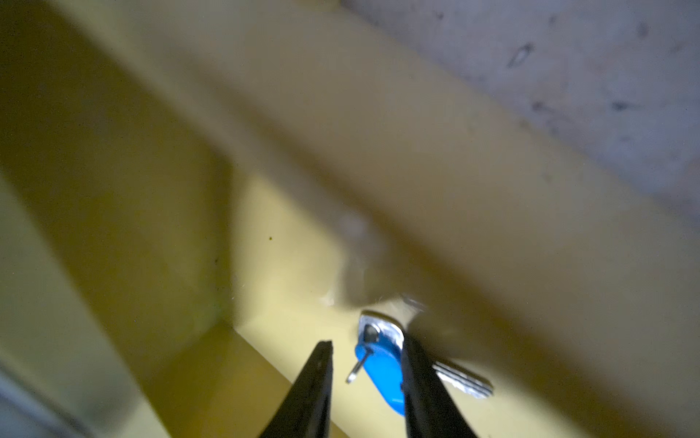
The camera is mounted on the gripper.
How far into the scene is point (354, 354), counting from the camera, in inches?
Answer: 4.6
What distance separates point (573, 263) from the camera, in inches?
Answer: 2.3
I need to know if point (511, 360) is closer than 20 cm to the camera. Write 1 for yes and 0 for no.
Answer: 1
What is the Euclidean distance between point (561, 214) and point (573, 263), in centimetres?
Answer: 1.2
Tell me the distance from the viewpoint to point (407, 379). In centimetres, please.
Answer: 8.3
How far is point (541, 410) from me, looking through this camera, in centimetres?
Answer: 8.0
